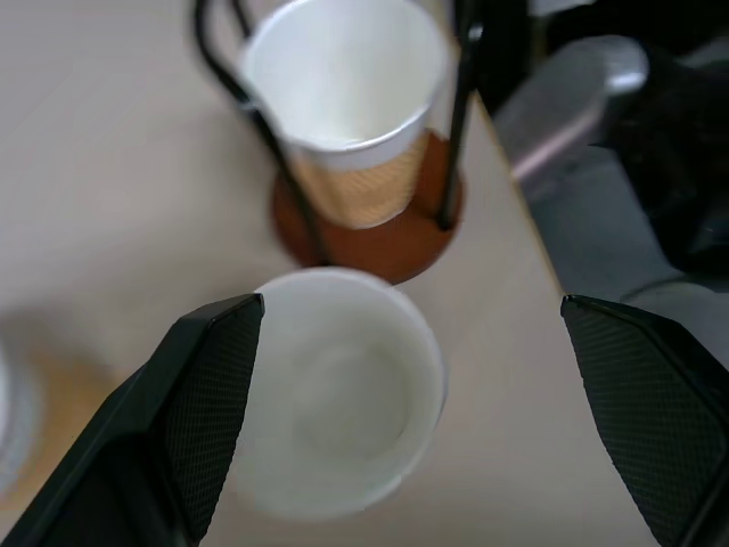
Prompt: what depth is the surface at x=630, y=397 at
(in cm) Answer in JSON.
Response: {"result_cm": 7.8}

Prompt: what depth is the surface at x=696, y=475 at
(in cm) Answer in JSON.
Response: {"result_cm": 6.3}

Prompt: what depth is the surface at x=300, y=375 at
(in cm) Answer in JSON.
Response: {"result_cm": 21.7}

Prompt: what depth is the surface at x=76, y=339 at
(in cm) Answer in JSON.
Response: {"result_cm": 23.9}

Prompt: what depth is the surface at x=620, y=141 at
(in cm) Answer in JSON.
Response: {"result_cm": 31.3}

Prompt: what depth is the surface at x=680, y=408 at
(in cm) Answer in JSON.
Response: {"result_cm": 6.5}

